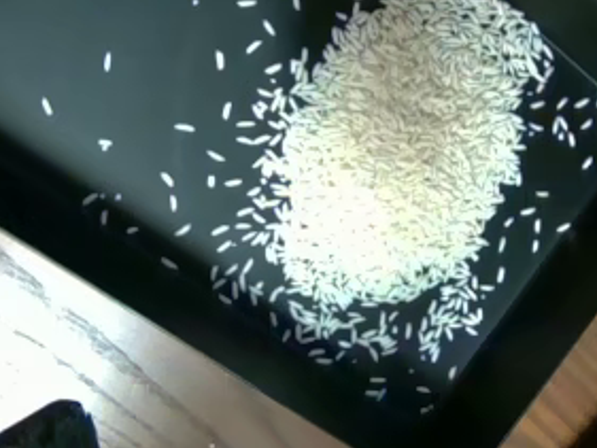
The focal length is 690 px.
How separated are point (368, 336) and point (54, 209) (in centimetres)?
13.4

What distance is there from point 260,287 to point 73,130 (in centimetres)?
9.3

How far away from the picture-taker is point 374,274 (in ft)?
0.95

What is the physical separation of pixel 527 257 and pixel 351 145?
0.306 feet

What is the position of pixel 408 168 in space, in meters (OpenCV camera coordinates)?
(0.046, -0.023, 0.281)

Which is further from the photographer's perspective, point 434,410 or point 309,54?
point 434,410

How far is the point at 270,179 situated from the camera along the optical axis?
0.908 ft

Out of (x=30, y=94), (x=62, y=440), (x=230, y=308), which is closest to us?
(x=62, y=440)

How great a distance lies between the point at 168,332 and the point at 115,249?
0.04 metres

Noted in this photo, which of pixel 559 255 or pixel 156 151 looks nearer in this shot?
pixel 156 151

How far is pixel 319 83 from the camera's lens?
271 mm

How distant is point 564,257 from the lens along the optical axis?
0.29 meters

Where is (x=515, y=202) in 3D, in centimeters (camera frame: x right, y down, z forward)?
(9.3, -0.9, 28.9)

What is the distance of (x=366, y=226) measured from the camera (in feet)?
0.93

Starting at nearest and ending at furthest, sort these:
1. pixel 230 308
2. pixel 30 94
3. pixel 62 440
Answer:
pixel 62 440
pixel 30 94
pixel 230 308

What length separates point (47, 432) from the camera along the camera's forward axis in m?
0.10

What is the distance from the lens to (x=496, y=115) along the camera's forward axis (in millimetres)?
281

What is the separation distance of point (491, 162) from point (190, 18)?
0.13 metres

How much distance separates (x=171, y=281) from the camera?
27.9cm

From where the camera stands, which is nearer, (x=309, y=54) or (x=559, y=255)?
(x=309, y=54)

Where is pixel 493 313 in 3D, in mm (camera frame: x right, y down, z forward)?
(86, 39, 297)

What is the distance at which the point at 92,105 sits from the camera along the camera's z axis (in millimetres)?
266

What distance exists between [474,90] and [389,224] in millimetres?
66
